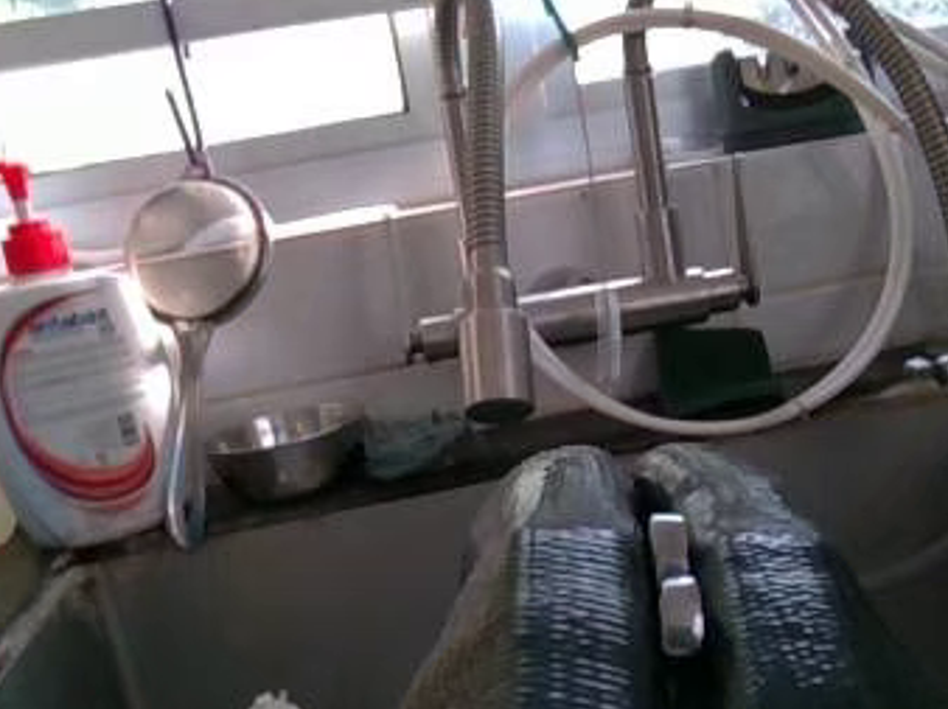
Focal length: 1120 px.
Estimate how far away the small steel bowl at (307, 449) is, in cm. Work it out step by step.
Actual span ≈ 7.5 cm
Edges: (215, 469), (360, 439)
Span in pixels = sqrt((360 - 215)^2 + (469 - 439)^2) = 148 px
Depth = focal length * actual span / span in pixels = 1120 * 7.5 / 148 = 56.8 cm
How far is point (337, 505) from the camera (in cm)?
57.2
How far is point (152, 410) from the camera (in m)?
0.559
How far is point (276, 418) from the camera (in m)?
0.602
